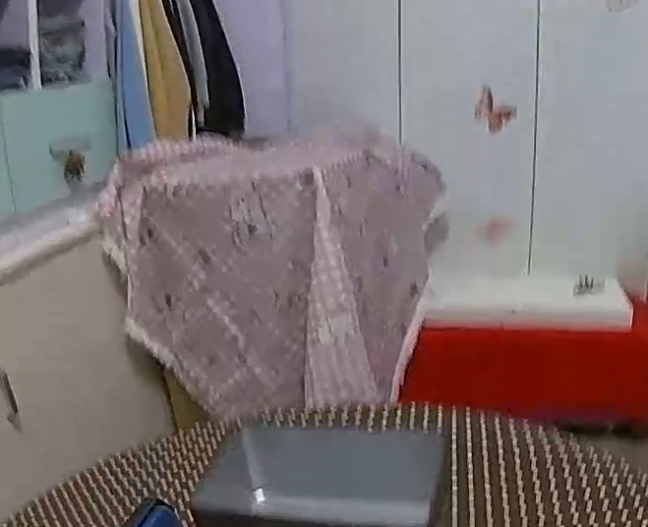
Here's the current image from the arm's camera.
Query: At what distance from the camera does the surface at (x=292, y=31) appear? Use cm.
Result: approximately 175.9 cm
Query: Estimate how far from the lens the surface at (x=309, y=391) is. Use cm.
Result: approximately 113.9 cm
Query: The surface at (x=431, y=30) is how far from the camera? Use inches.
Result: approximately 65.0 in
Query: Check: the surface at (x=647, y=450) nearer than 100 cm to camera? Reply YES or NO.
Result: NO
